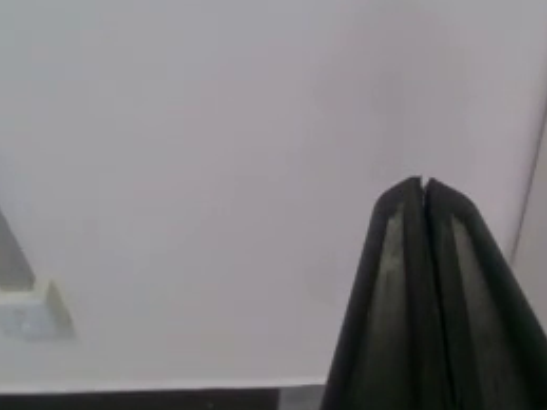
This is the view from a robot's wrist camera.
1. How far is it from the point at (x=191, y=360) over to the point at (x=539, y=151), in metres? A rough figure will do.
0.46
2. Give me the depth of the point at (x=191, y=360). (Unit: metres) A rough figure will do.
0.81
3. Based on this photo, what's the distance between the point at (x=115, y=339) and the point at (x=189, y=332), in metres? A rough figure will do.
0.08
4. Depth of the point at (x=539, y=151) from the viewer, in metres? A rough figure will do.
0.57
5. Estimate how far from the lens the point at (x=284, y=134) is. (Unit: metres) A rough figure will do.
0.59
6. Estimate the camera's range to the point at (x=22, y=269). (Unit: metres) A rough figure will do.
0.70
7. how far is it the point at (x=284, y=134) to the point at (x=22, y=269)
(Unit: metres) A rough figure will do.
0.30
